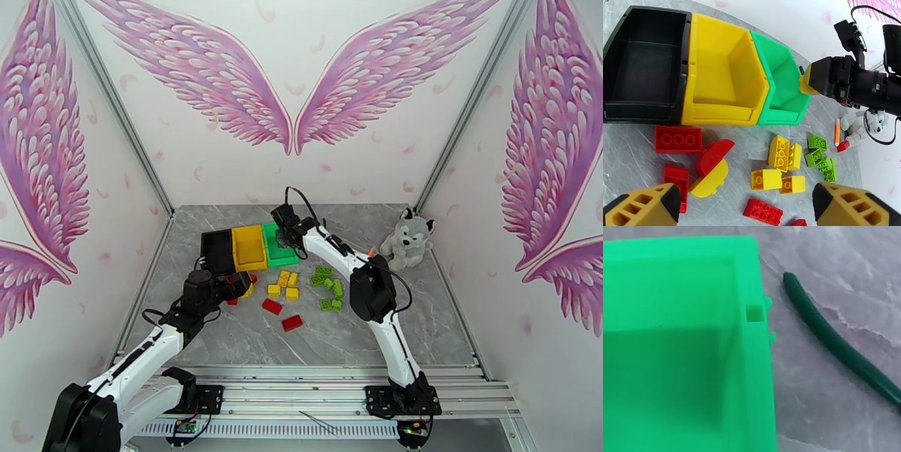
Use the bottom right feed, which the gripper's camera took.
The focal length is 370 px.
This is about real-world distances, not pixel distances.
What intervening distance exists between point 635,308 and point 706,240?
0.191ft

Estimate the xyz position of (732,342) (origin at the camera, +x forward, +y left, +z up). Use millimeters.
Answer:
(157, 8, -1)

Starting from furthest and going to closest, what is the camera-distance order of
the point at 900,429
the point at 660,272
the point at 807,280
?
1. the point at 807,280
2. the point at 900,429
3. the point at 660,272

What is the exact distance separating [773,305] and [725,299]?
0.188ft

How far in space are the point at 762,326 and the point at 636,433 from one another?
0.10m

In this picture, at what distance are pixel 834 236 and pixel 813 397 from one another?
0.12 metres

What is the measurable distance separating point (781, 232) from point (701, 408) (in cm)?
13.0

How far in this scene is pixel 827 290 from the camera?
0.23 metres

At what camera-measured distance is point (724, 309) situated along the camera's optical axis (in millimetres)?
178

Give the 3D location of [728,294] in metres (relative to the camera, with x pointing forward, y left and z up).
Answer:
(0.162, 0.010, 0.020)

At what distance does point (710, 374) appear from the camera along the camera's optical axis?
20.0 centimetres

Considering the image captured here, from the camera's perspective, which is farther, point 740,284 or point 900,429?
point 900,429

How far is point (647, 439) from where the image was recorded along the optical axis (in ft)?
0.61

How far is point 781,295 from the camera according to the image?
0.23 m

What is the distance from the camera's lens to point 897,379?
0.727 ft

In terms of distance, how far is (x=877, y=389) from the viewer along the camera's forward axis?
8.32 inches

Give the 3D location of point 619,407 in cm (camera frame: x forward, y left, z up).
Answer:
(18.8, 7.1, -3.7)

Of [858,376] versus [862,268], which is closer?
[858,376]

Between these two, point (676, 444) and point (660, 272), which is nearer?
point (660, 272)

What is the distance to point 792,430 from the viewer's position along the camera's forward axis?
201 mm

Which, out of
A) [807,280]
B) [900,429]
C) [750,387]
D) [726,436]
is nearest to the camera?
[750,387]

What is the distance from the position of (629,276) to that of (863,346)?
0.479 feet

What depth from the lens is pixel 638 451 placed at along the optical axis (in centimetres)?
18.2
